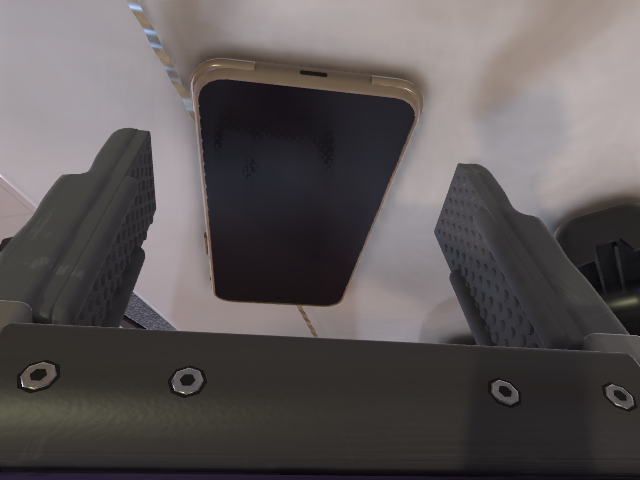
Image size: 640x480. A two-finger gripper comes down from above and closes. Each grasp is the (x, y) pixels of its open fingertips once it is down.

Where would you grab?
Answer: [[194, 207], [381, 222]]

